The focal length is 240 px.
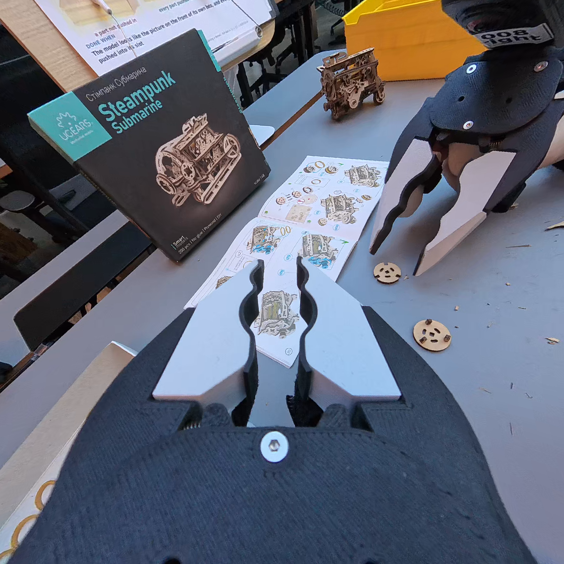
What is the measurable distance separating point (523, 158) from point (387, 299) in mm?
132

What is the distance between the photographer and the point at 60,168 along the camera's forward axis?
2.909 ft

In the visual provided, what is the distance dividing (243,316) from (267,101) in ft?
2.13

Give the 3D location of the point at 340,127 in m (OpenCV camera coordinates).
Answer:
(0.103, -0.272, 0.416)

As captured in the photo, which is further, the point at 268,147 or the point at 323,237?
the point at 268,147

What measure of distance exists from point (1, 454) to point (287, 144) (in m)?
0.53

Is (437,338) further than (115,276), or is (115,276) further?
(115,276)

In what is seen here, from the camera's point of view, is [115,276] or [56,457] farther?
[115,276]

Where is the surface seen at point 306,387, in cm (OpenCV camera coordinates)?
(0.8, 3.3, 7.5)

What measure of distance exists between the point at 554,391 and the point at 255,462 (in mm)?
213

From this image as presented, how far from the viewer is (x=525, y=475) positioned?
0.446 feet

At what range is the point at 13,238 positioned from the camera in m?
1.83

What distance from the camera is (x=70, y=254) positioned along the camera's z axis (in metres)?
0.39

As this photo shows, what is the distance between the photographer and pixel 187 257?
0.31m

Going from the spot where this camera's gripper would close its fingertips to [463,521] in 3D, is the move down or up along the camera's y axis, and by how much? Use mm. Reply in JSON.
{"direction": "down", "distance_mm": 55}

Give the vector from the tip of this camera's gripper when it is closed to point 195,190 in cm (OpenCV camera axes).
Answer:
(-10.6, -9.9, 13.9)

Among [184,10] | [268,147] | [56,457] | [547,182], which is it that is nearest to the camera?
[56,457]

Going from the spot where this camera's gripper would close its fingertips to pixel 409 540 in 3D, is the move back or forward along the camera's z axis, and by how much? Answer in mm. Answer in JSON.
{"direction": "back", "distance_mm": 114}

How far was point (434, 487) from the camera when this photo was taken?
4.4 centimetres

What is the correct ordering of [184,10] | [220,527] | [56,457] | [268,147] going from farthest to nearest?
[268,147] > [184,10] > [56,457] > [220,527]

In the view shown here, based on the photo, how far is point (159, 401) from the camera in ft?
0.21

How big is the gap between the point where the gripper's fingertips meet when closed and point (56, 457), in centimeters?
25.9

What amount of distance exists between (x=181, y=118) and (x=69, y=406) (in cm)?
30.4

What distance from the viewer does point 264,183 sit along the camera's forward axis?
0.37 metres

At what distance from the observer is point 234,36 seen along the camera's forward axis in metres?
0.33

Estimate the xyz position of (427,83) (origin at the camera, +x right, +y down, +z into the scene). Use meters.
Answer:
(0.266, -0.362, 0.432)

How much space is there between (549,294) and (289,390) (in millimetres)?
219
